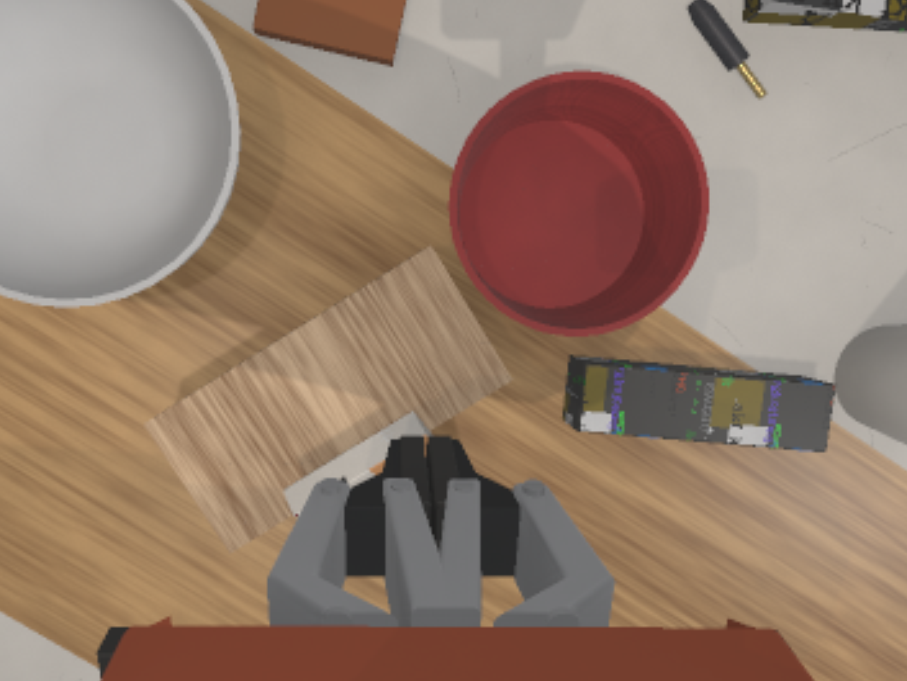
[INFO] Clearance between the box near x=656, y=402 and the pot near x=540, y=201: 1.6 cm
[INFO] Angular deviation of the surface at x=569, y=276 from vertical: 90°
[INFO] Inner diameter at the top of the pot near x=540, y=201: 9.5 cm
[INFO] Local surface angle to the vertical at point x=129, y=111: 90°
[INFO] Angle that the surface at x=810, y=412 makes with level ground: 0°
